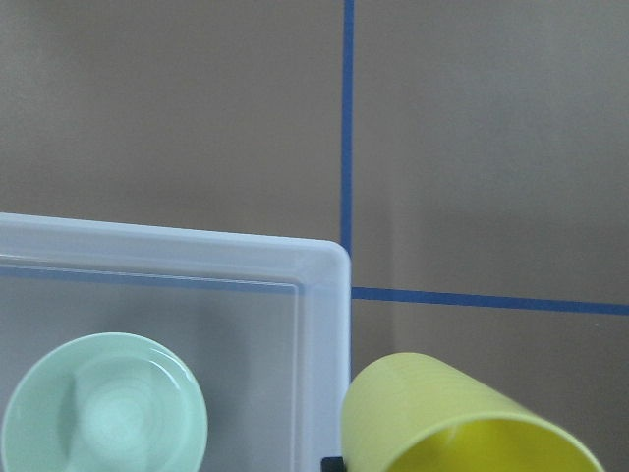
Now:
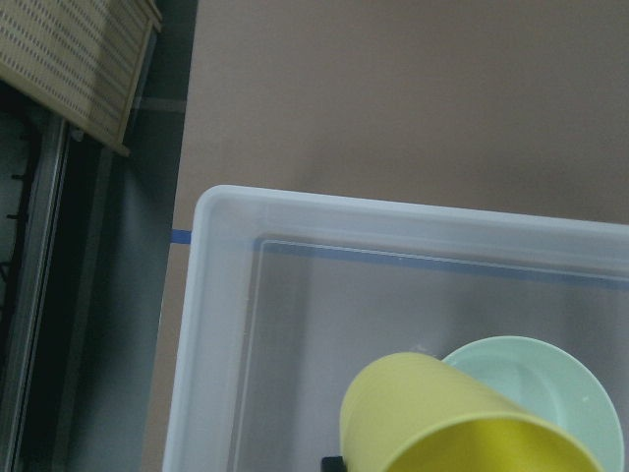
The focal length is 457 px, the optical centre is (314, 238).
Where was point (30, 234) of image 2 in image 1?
out of view
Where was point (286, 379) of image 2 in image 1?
out of view
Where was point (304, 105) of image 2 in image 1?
[14, 131]
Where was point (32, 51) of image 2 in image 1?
out of view
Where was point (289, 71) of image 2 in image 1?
[5, 97]
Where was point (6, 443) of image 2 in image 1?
out of view
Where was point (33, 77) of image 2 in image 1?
out of view
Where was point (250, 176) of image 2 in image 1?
out of view
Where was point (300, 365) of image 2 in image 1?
out of view
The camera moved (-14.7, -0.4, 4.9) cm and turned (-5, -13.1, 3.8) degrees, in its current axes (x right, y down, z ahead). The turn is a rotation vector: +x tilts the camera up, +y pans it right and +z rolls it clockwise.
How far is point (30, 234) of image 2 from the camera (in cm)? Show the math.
In image 1: out of view, so can't triangulate
Depth by eye ~ 87.8 cm
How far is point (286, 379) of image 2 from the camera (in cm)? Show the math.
In image 1: out of view, so can't triangulate
Depth by eye ~ 31.8 cm
